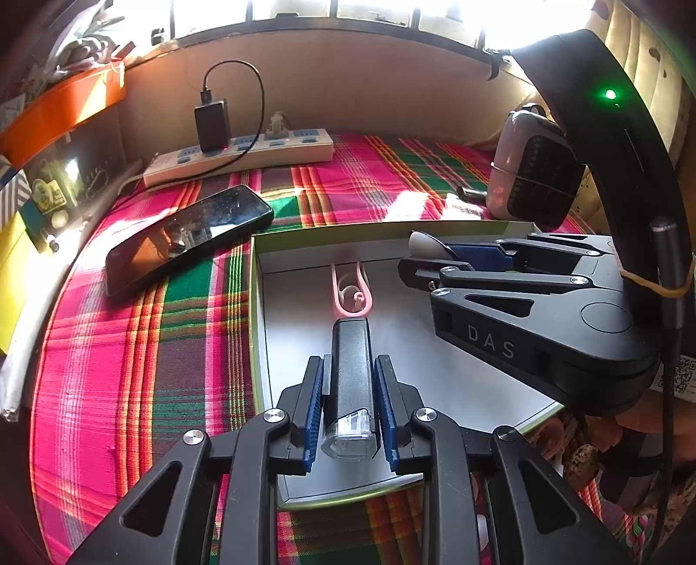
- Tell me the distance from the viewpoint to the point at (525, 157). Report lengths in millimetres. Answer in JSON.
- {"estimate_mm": 191}
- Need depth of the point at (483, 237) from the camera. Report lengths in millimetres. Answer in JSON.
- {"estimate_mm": 196}
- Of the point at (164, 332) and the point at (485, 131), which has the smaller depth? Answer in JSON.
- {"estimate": "point at (164, 332)"}
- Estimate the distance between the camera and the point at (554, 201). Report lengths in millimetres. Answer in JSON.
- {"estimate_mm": 217}
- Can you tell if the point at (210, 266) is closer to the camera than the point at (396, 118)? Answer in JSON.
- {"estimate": true}
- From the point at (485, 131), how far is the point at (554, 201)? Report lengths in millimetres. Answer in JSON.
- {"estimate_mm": 312}
